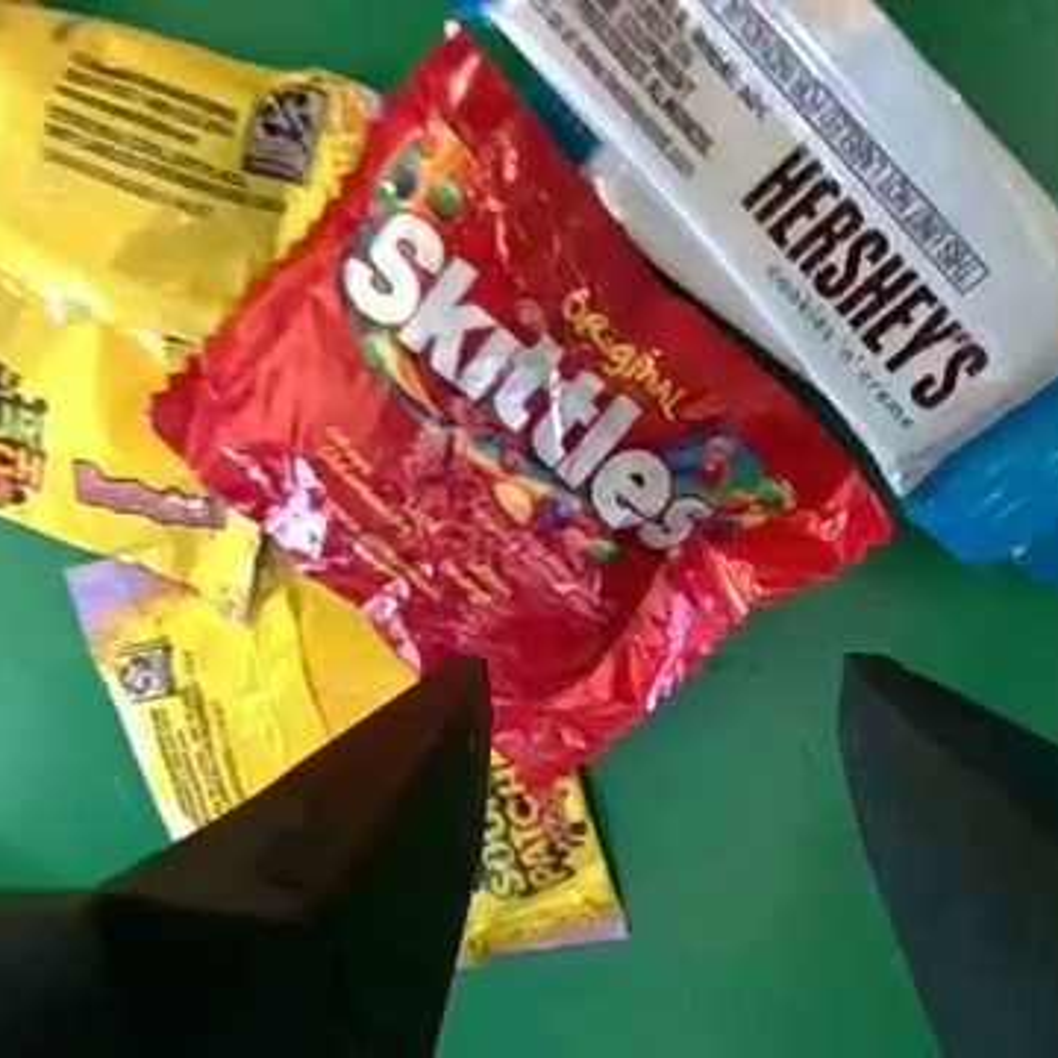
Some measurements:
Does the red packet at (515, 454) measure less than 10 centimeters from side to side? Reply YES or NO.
YES
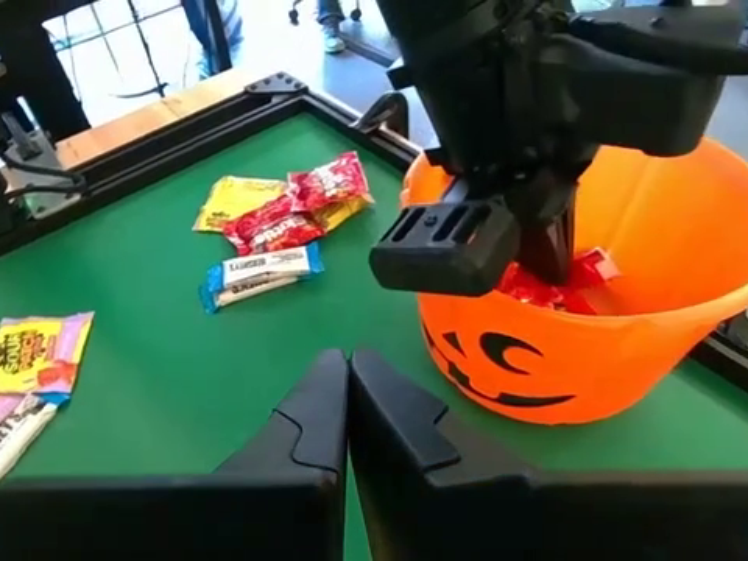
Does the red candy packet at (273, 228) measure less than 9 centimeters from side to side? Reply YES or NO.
YES
